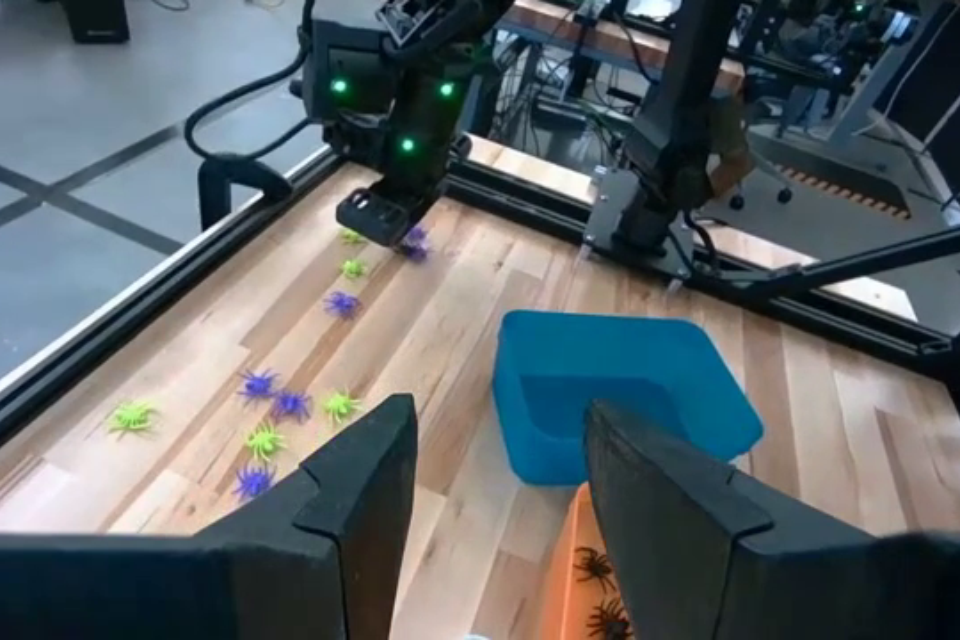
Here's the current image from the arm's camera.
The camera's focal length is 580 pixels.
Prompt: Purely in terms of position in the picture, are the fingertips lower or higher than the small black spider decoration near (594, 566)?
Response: higher

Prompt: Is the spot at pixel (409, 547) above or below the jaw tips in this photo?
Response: below

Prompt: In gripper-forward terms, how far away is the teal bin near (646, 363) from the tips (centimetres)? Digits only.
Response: 37.7

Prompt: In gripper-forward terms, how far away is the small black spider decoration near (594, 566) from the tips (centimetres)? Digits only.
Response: 21.6

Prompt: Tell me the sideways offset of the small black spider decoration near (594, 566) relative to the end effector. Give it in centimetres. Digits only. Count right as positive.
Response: 8.5

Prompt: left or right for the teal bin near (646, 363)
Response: right

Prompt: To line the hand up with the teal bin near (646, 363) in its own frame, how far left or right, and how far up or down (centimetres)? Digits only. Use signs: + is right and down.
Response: [16.1, 15.3]

